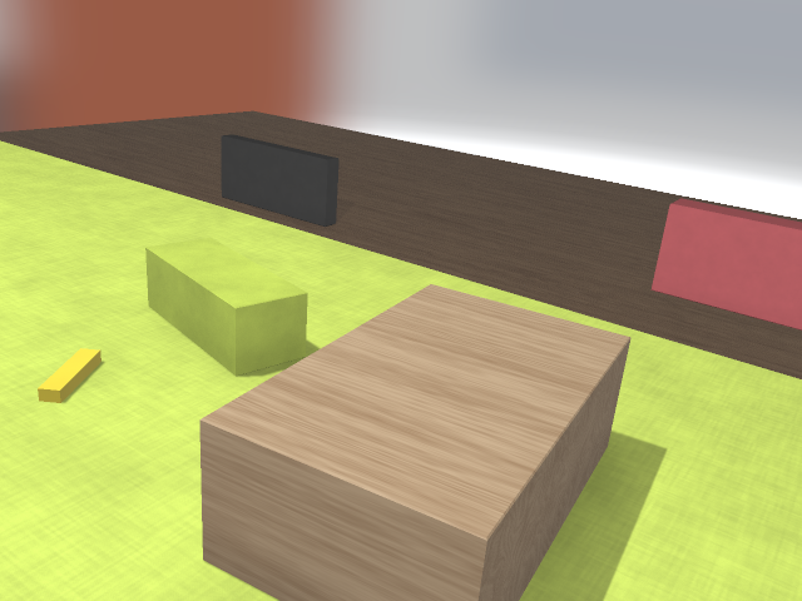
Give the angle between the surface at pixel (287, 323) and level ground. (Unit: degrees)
90 degrees
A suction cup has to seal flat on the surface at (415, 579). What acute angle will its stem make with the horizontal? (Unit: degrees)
0 degrees
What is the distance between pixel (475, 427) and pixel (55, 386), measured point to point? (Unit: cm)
32.8 cm
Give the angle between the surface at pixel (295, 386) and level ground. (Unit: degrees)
0 degrees
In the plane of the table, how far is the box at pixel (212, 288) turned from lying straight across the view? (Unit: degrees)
49 degrees
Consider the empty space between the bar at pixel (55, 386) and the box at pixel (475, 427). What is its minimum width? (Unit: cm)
19.6 cm
